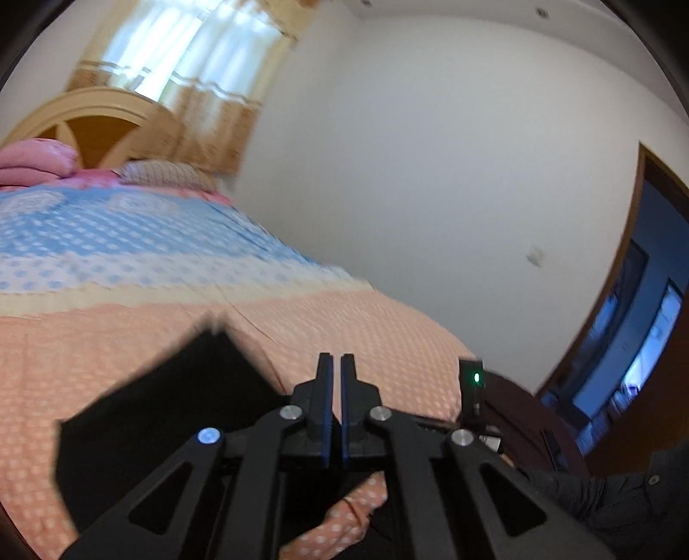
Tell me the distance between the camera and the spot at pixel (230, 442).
About 0.07 meters.
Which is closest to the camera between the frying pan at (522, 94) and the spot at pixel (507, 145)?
Frying pan not visible.
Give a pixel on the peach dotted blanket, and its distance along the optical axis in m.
(366, 336), 0.52 meters
